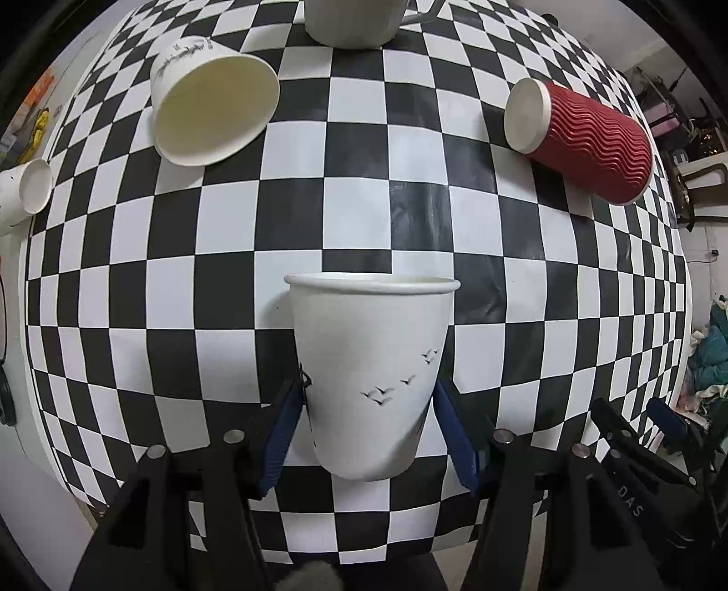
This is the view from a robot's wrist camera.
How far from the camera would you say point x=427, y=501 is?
19.7 centimeters
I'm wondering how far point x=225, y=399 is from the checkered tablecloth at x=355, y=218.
15.9 centimeters
